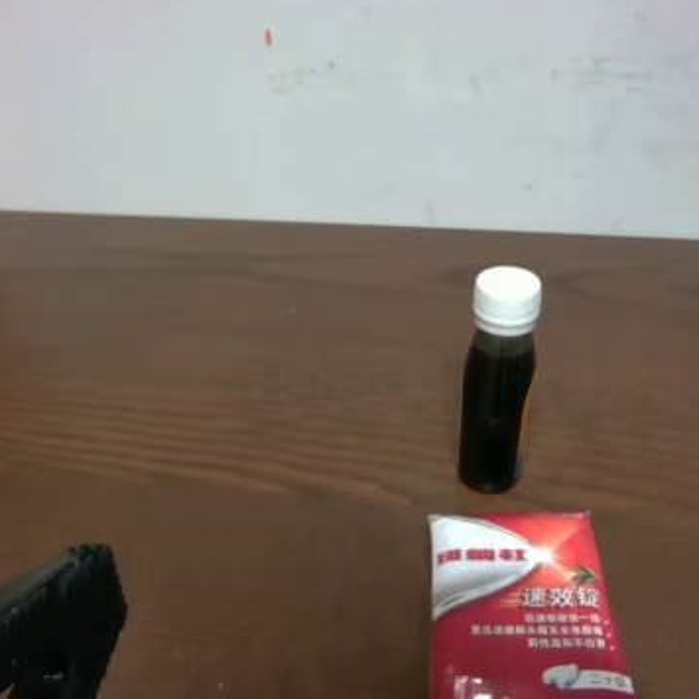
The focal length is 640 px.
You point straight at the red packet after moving 4.3 centimeters right and 11.7 centimeters down.
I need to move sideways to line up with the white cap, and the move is 4.1 centimeters right.
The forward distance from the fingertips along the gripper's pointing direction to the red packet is 10.0 centimeters.
